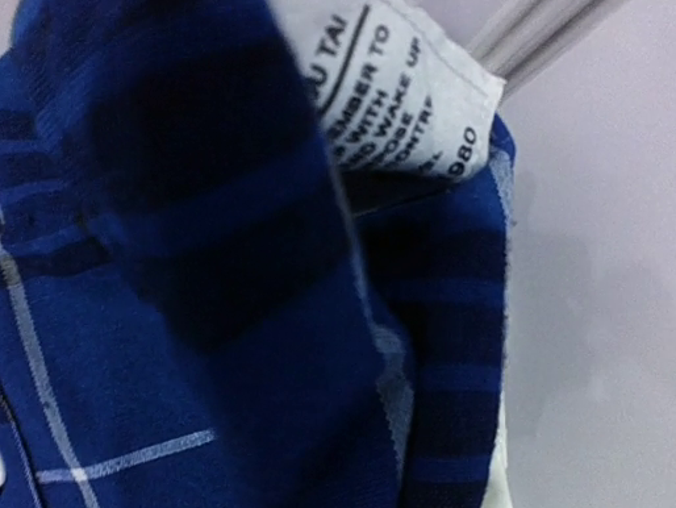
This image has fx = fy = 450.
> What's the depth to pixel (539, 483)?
0.245 m
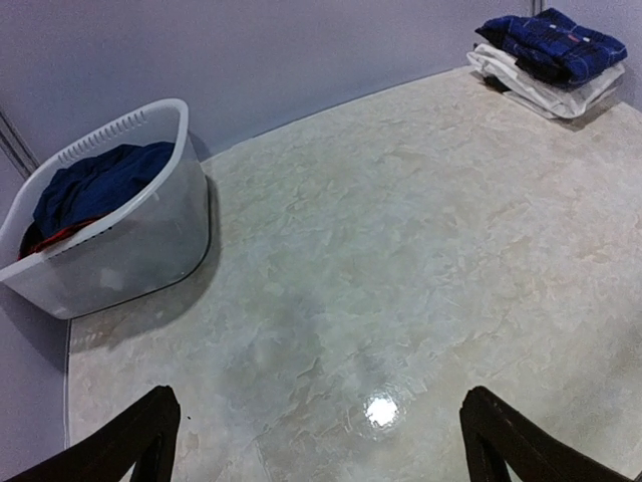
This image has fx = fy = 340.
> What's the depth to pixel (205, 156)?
0.622 m
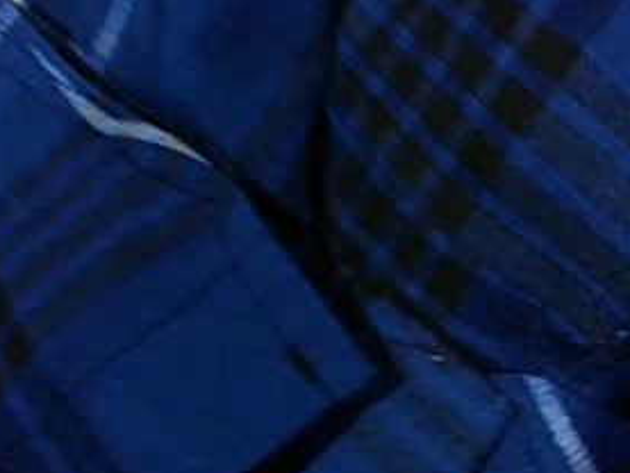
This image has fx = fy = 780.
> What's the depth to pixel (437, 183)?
0.127 m
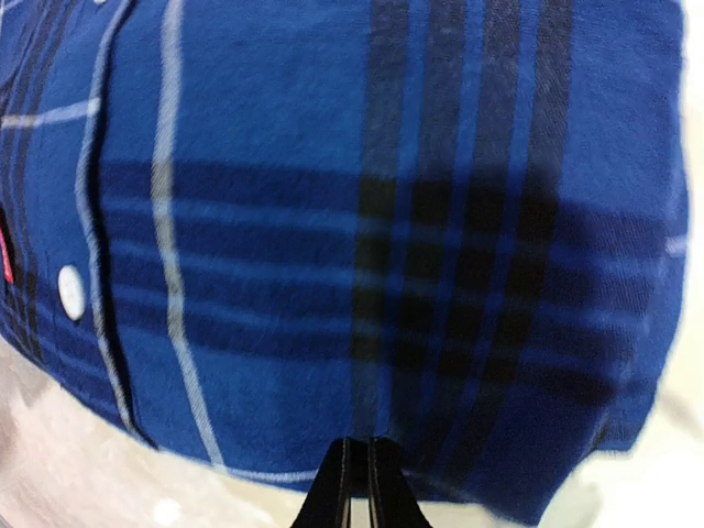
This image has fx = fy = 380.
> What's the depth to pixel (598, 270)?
0.054 m
